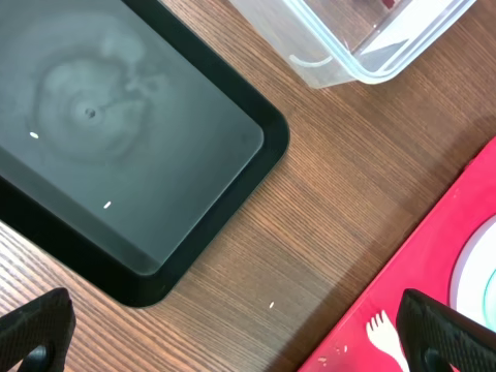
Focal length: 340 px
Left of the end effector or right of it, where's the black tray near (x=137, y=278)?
left
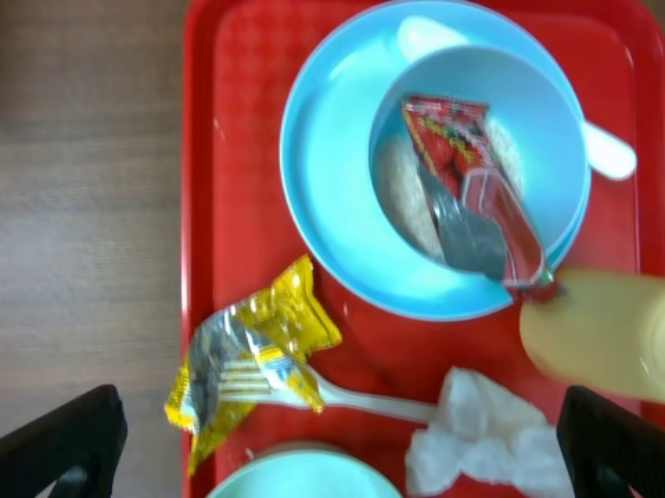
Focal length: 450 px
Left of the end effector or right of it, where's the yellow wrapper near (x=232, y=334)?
left
